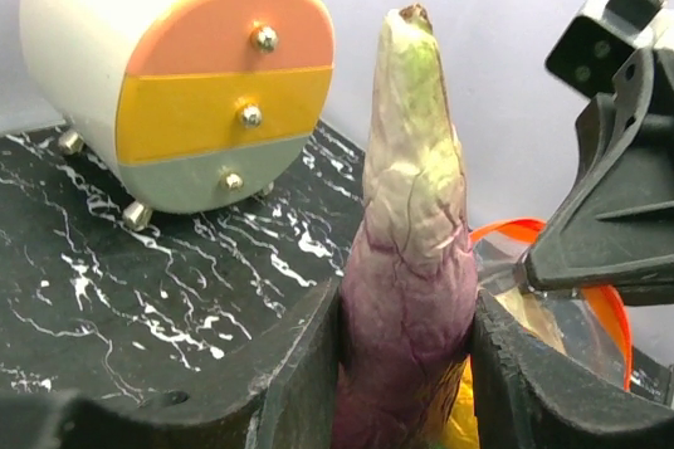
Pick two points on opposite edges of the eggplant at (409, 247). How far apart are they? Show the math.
Actual size ≈ 2.6 cm
Opposite edges: (352, 244), (472, 251)
Apparent size = sqrt((472 - 352)^2 + (251 - 244)^2) = 120 px
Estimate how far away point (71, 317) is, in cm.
42.6
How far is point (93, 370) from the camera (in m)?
0.401
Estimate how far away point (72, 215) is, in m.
0.502
